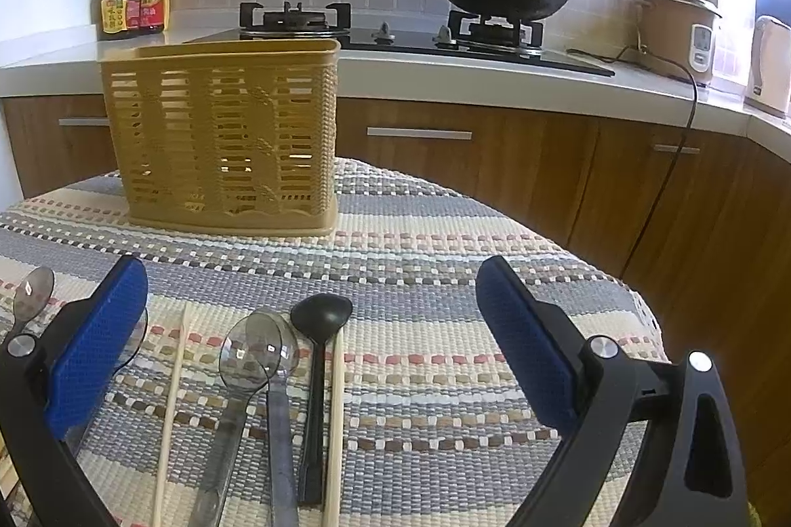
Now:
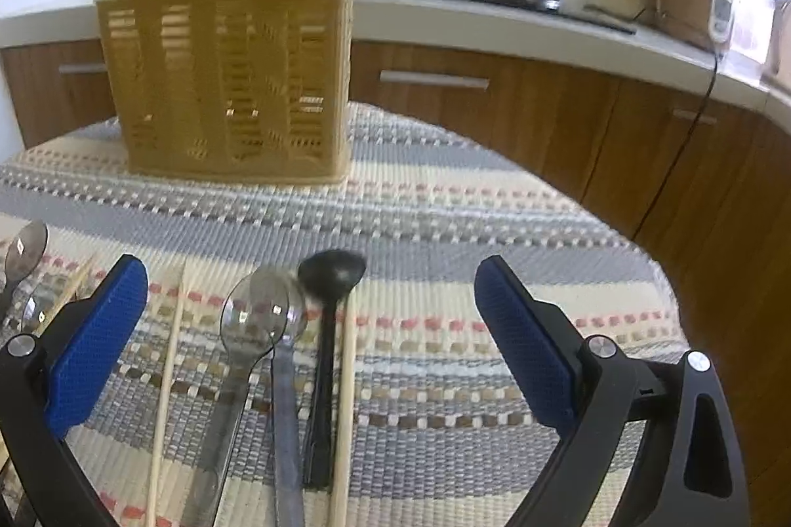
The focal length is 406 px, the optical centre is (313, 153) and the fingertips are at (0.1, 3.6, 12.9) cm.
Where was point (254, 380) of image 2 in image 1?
[251, 411]
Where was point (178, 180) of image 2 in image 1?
[177, 232]
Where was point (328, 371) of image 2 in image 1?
[319, 403]
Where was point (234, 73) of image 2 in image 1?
[228, 133]
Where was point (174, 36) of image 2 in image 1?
[173, 97]
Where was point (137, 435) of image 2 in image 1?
[142, 461]
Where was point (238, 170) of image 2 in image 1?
[233, 223]
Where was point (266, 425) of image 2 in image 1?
[263, 450]
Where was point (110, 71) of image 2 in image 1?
[112, 128]
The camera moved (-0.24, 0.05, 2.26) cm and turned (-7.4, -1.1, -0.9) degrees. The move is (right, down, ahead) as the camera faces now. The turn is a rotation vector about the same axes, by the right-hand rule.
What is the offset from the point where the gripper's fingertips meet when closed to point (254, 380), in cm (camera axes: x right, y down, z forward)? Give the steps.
Same point in image 1: (251, 411)
Lens distortion: too large to triangulate
Depth ≈ 16.7 cm
Right of the camera ≈ -2.7 cm
Down from the camera ≈ 10.6 cm
From the fingertips = (right, down, depth) - fingertips = (-2.7, 10.6, 16.7) - (0.1, 3.6, 12.9) = (-2.8, 7.0, 3.8) cm
Is that point where the fingertips would close? no
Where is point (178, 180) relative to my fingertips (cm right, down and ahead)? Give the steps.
Same point in image 1: (177, 232)
Lens distortion: small
Corrected for the turn = (177, 232) rotated by (7.4, 1.1, 0.9) degrees = (187, 176)
Shift in x = 187 - 178 = 9 px, too small to triangulate
Depth ≈ 30.8 cm
Right of the camera ≈ -10.6 cm
Down from the camera ≈ 2.1 cm
From the fingertips = (right, down, depth) - fingertips = (-10.6, 2.1, 30.8) - (0.1, 3.6, 12.9) = (-10.7, -1.5, 17.9) cm
Is that point where the fingertips would close? no
